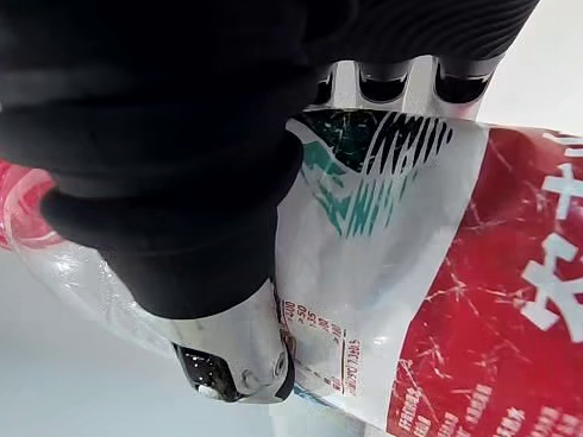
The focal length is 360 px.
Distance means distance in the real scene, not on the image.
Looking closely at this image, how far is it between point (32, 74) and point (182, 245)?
29 mm

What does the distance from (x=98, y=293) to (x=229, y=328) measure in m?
0.062

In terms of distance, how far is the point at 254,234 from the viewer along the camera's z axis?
66 millimetres

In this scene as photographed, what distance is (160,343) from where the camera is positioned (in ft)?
0.330

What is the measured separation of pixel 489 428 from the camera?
0.066 metres

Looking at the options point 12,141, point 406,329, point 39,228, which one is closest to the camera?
point 12,141

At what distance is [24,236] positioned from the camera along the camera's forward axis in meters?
0.138

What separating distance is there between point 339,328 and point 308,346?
11 mm

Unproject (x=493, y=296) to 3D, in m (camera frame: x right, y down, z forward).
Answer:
(0.040, 0.016, 0.067)

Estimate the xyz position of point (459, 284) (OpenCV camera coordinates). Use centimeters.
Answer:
(3.6, 1.4, 7.2)

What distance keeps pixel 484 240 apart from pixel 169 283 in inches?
2.49

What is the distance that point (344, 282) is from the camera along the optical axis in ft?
0.271

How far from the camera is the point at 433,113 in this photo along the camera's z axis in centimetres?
11.9

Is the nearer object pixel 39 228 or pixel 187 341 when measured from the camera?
pixel 187 341

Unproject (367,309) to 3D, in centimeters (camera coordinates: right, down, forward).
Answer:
(1.7, 2.1, 7.9)

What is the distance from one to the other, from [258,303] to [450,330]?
0.133ft

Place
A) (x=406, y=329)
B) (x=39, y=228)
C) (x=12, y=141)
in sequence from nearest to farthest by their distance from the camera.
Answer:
1. (x=12, y=141)
2. (x=406, y=329)
3. (x=39, y=228)

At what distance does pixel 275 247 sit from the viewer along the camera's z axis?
8.4cm

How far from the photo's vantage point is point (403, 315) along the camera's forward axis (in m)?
0.075

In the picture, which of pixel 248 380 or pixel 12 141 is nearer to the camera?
pixel 12 141

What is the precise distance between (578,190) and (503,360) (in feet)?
0.123

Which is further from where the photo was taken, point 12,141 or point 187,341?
point 187,341

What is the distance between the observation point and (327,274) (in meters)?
0.084
